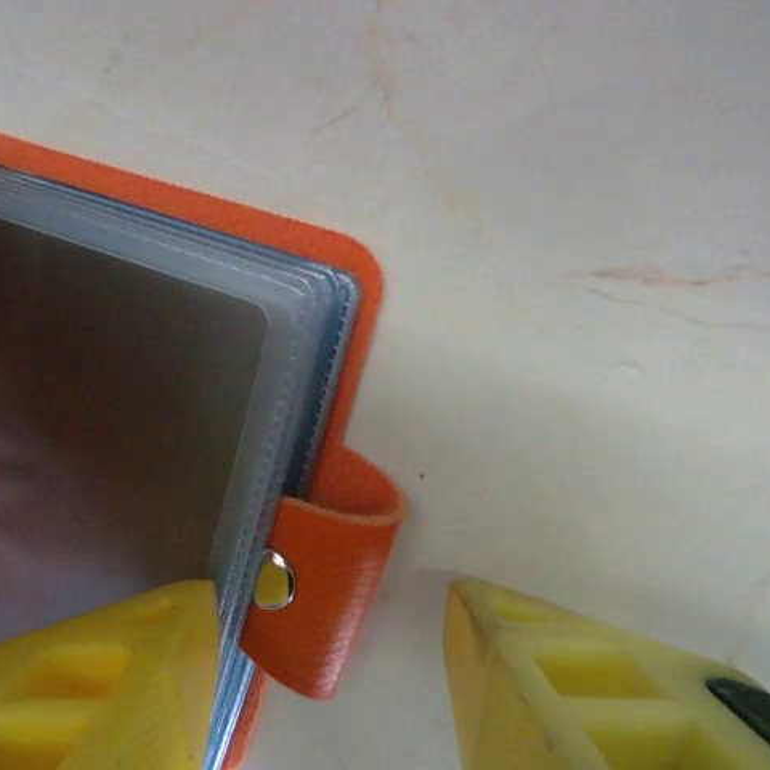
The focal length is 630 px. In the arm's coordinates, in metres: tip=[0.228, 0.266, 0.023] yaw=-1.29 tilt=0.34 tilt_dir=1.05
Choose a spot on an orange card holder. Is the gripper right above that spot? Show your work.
Orange card holder: pixel (334, 536)
Going straight down, the gripper lands at: (333, 606)
Gap right in the image ≈ 0.000 m
Gap up in the image ≈ 0.011 m
Image right, in the arm's axes = (cos(yaw), sin(yaw)) = (cos(-1.29), sin(-1.29)) = (0.277, -0.961)
Image up, in the arm's axes = (-sin(yaw), cos(yaw)) = (0.961, 0.277)
Move = gap right * image right + gap up * image up = 0.000 * (0.277, -0.961) + 0.011 * (0.961, 0.277) = (0.011, 0.003) m
New position = tip + move = (0.228, 0.266) + (0.011, 0.003) = (0.239, 0.269) m
Length of the move = sqrt(0.011^2 + 0.003^2) = 0.011 m
Lined up (within 0.02 m)? 0.011 < 0.02, so yes
